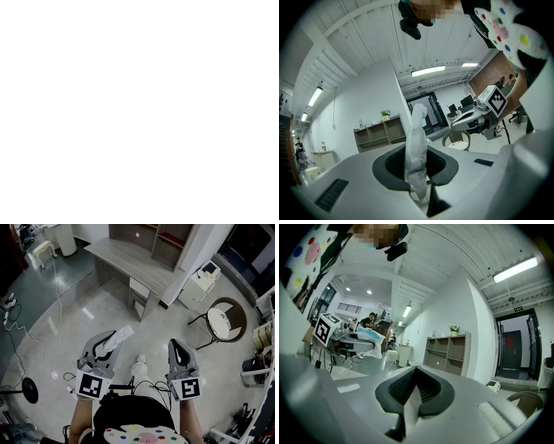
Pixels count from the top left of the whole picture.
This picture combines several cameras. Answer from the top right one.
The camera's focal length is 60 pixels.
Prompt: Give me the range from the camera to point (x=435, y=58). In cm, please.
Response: 203.9

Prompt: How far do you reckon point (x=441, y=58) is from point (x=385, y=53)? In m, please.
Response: 2.042

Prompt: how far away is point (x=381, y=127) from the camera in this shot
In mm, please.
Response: 1010

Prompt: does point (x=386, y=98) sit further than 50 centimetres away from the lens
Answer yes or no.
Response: yes

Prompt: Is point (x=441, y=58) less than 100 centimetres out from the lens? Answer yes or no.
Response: no

